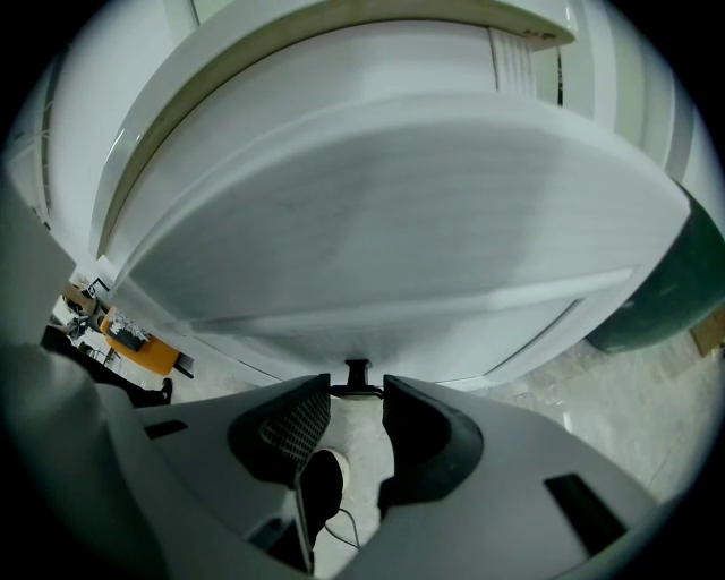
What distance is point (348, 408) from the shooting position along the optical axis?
1.657 ft

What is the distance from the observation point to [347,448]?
411 millimetres

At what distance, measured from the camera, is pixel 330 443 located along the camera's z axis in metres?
0.427
